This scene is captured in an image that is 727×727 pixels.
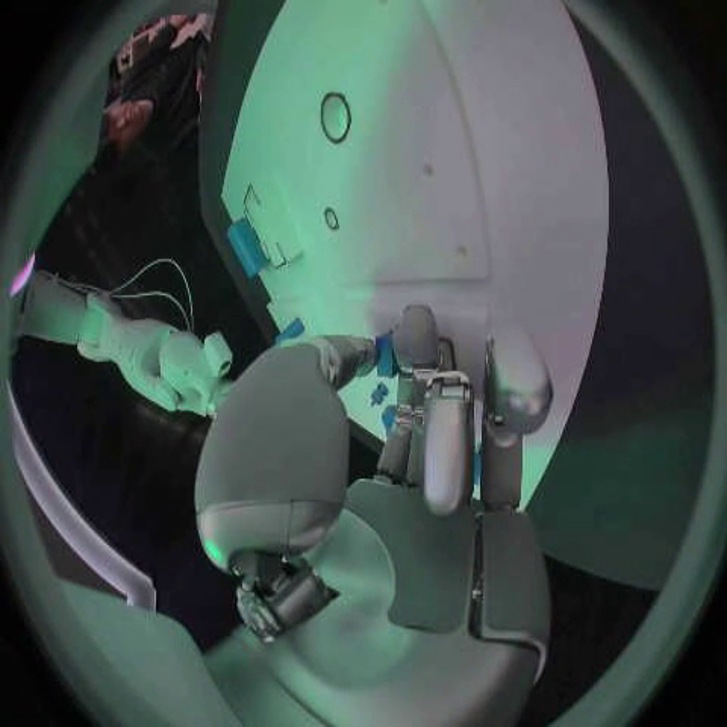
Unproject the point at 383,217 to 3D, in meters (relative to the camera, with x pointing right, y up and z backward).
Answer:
(0.010, 0.060, -0.096)

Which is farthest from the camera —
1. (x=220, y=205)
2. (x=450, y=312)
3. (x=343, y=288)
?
(x=220, y=205)

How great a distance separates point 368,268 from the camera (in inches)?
4.95

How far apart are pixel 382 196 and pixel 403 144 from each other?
0.024 meters

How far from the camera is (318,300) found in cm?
20.6

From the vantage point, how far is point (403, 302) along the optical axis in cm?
12.8

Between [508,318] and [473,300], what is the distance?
19 mm

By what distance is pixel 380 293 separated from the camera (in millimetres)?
139

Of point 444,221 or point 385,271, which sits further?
point 385,271

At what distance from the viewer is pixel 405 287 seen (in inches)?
4.76

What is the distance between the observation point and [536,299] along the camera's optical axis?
7.0 cm

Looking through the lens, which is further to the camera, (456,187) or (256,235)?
(256,235)

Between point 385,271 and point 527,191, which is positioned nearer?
point 527,191

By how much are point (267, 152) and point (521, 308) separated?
19.9cm

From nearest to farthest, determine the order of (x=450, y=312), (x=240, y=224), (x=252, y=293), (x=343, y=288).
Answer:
(x=450, y=312), (x=343, y=288), (x=240, y=224), (x=252, y=293)

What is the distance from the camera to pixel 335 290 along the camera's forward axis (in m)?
0.175

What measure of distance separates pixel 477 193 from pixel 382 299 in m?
0.086

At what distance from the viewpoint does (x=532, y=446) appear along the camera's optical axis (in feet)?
0.371

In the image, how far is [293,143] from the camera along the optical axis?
102 millimetres

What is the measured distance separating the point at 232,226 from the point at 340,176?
0.618 ft

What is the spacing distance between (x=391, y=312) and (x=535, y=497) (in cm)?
18.9

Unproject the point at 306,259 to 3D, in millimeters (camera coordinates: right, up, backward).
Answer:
(-54, 78, -179)

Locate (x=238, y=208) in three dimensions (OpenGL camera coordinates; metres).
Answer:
(-0.170, 0.168, -0.218)
